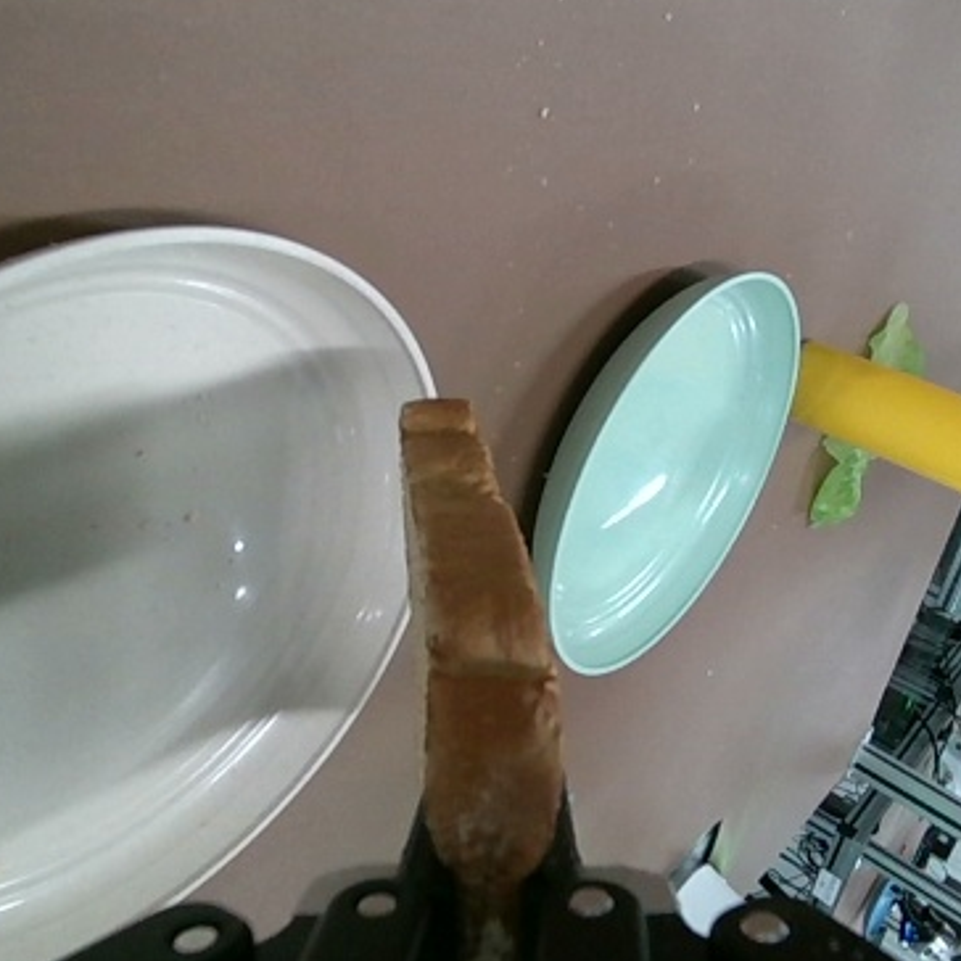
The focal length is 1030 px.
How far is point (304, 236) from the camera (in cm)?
27.0
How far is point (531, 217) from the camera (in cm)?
34.7
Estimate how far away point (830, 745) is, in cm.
134.9
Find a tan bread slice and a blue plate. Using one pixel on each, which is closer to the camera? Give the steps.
Tan bread slice: pixel (492, 690), depth ≈ 12.6 cm
Blue plate: pixel (663, 463), depth ≈ 50.6 cm
Depths: 12.6 < 50.6
Answer: tan bread slice
